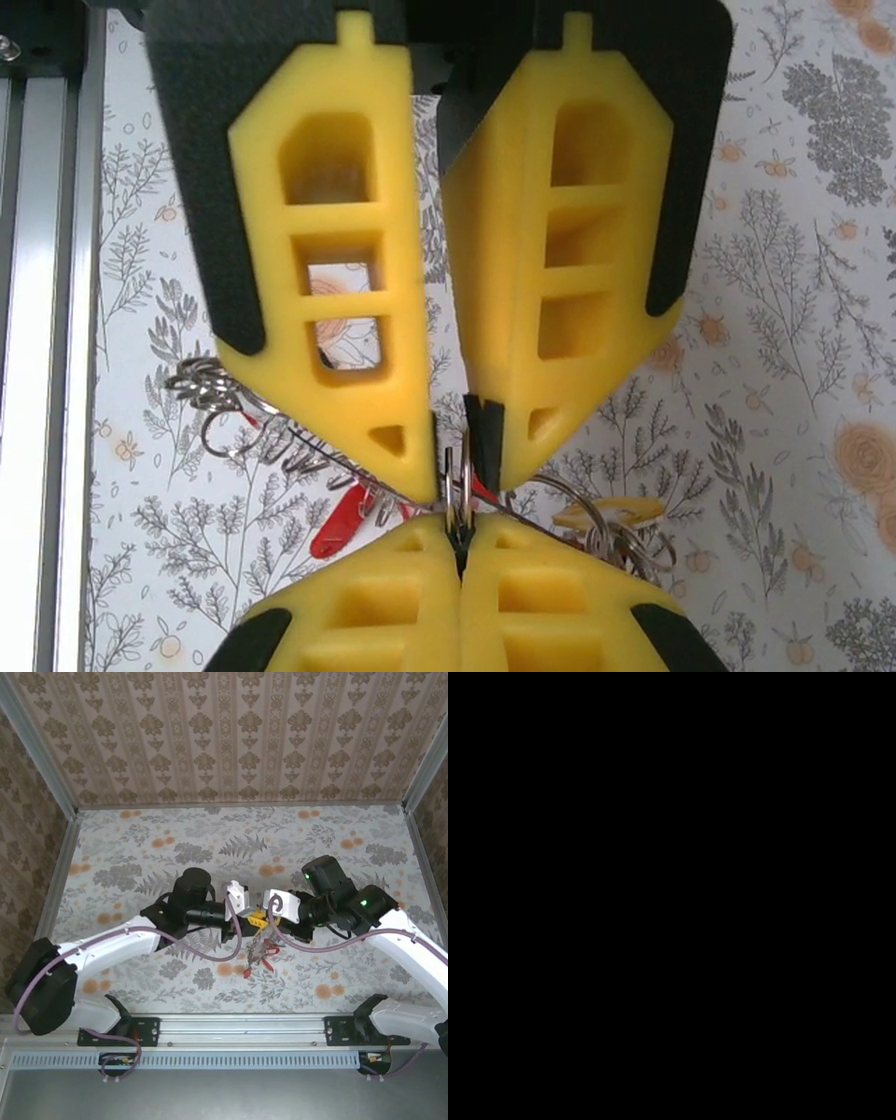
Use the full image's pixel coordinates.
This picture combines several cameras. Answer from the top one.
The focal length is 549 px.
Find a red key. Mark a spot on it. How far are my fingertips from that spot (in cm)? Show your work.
Where the fingertips would meet: at (458, 544), depth: about 9.3 cm
Red key: at (336, 535), depth: about 26.4 cm
Forward = object depth - fingertip depth = 26.4 - 9.3 = 17.1 cm
Right of the fingertips: about -5.7 cm
Down from the fingertips: about 6.1 cm
Total distance = sqrt(forward^2 + right^2 + down^2) = sqrt(17.1^2 + (-5.7)^2 + 6.1^2) = 19.0 cm
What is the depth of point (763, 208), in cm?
36.5
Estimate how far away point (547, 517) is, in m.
0.291
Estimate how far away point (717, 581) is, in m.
0.294
